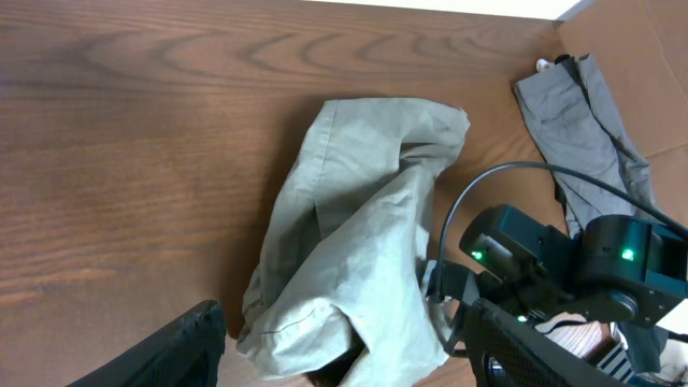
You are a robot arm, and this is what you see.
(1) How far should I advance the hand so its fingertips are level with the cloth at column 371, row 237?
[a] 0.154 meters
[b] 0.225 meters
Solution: [b] 0.225 meters
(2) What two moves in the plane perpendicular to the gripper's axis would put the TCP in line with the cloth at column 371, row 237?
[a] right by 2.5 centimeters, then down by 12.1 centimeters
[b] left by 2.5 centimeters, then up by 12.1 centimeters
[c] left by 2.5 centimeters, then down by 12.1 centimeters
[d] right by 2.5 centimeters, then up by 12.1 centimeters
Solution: [a] right by 2.5 centimeters, then down by 12.1 centimeters
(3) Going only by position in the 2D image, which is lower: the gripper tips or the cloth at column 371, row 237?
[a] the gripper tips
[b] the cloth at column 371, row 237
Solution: [a] the gripper tips
